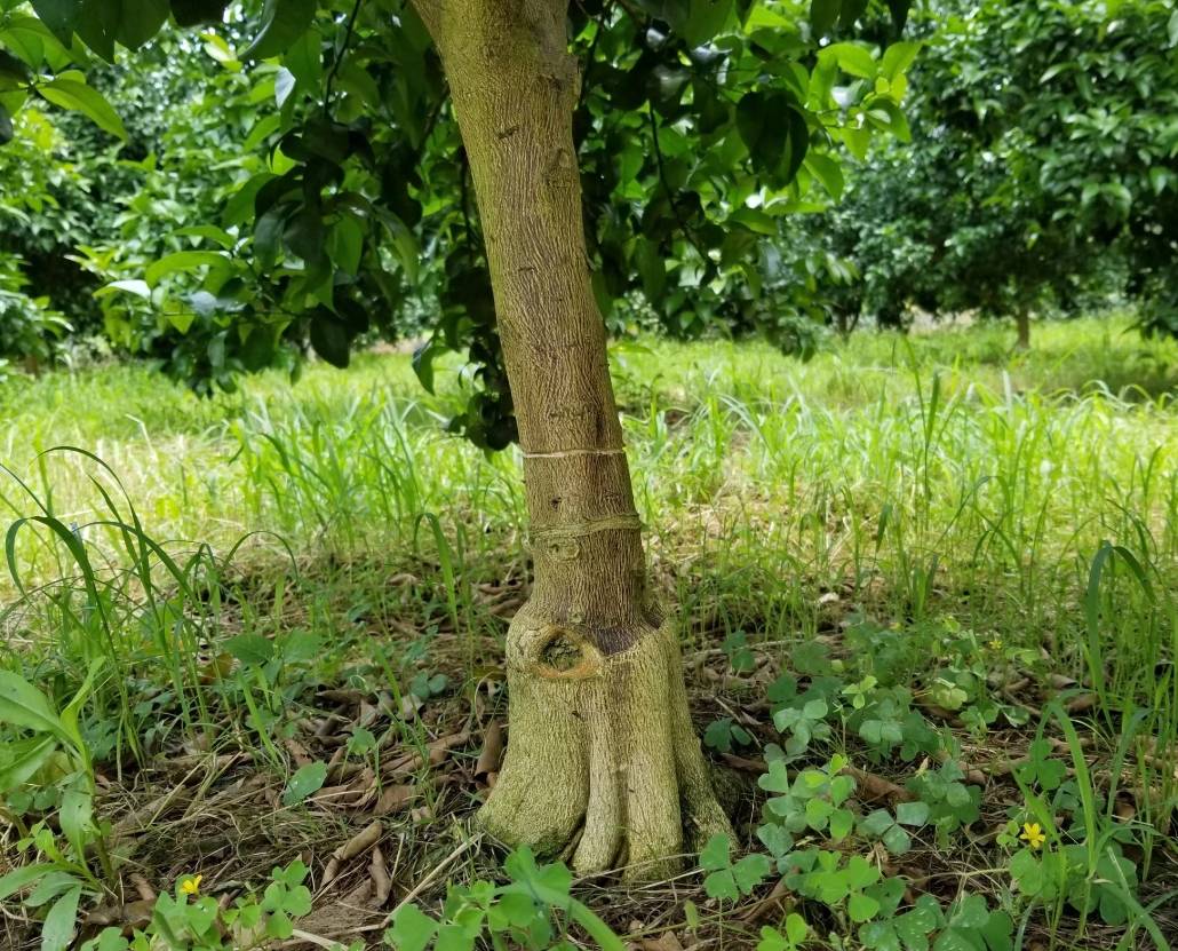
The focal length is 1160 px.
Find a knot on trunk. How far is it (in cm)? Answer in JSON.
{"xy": [562, 652], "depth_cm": 97.5}
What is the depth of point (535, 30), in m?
0.942
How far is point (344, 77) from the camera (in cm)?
115.5
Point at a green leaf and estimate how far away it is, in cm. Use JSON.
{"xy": [84, 104], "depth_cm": 105.4}
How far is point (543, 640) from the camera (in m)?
0.973
